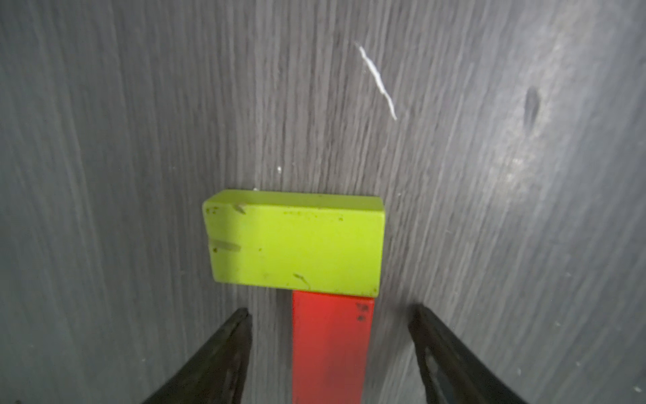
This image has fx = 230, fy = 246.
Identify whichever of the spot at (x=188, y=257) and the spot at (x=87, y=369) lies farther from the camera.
the spot at (x=87, y=369)

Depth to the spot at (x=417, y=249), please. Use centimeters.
8.5 centimetres

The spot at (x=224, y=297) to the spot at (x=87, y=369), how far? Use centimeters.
10.6 centimetres

